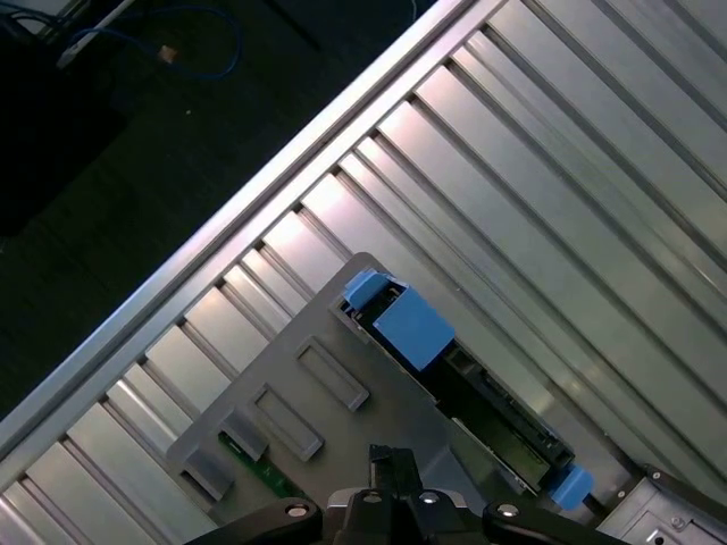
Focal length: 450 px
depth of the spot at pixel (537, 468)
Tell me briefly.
17.4 centimetres.
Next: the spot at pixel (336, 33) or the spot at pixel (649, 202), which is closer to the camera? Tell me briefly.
The nearer one is the spot at pixel (649, 202).
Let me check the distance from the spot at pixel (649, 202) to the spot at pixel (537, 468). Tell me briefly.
Roughly 25.5 centimetres.
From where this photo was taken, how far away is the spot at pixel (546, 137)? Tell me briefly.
I'd say 33.7 centimetres.
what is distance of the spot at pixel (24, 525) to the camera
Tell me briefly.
It's roughly 31.7 centimetres from the lens.
